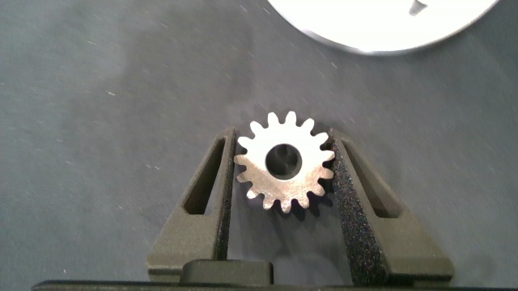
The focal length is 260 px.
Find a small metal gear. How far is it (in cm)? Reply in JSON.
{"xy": [283, 180], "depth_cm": 11.3}
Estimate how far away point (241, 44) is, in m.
0.135
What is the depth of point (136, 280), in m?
0.136
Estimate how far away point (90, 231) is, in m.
0.137
